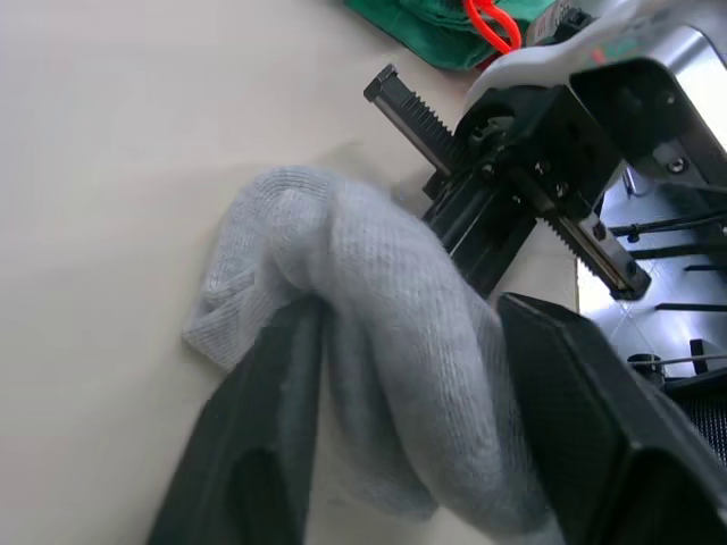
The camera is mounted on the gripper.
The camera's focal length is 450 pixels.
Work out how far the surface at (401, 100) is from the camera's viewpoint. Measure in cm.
16.3 centimetres
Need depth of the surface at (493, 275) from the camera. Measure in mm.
150 millimetres
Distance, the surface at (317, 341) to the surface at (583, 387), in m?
0.044 metres
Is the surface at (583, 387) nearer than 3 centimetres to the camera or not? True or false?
false
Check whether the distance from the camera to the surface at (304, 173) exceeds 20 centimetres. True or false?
false
